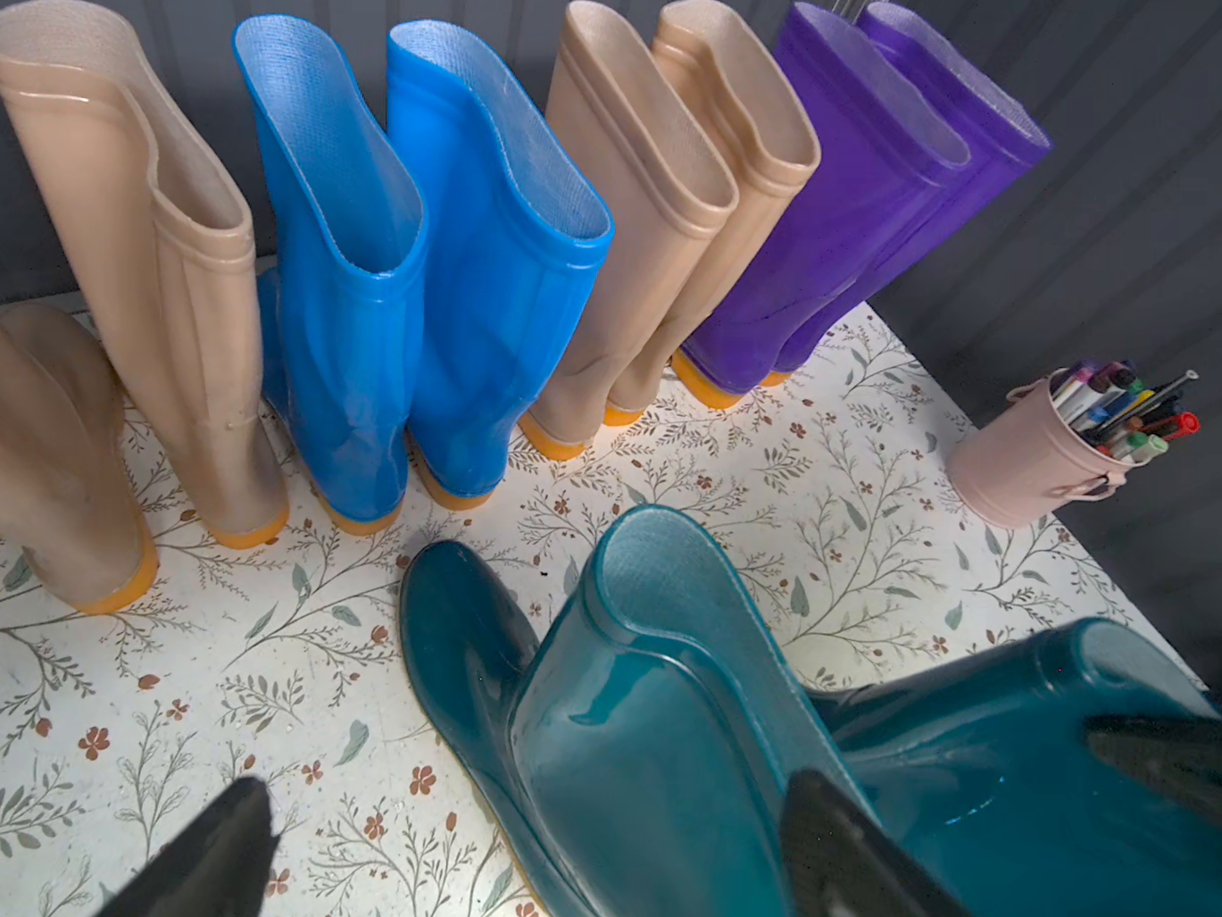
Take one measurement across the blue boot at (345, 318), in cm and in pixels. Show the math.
Physical size ≈ 28.2 cm
Edge pixels: (321, 31), (364, 533)
Apparent size = √((364 - 321)² + (533 - 31)²) = 504 px
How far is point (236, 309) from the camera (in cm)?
24.6
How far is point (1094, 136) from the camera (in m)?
0.54
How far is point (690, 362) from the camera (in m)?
0.58
